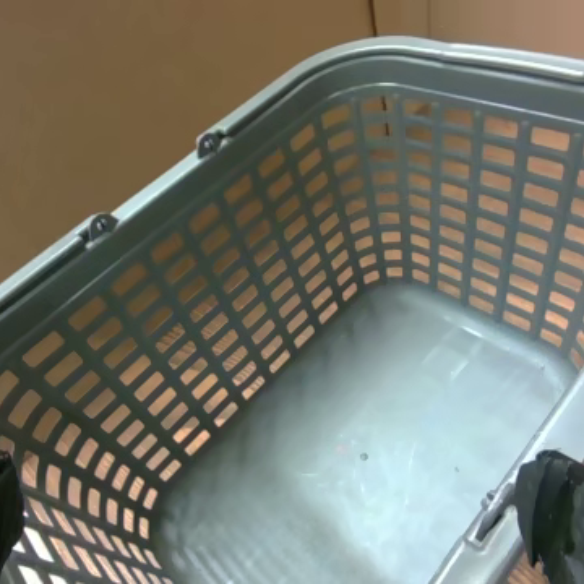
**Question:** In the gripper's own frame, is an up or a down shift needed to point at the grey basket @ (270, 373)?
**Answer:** down

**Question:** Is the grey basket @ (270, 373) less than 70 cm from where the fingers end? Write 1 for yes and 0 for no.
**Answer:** 1

